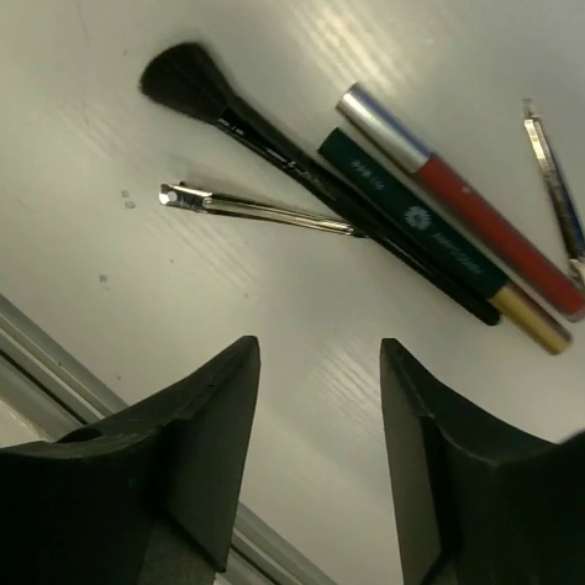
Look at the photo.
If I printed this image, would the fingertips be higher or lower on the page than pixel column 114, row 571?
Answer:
higher
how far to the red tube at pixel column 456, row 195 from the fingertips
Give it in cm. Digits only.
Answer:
8.5
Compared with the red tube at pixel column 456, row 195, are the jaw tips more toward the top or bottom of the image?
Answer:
bottom
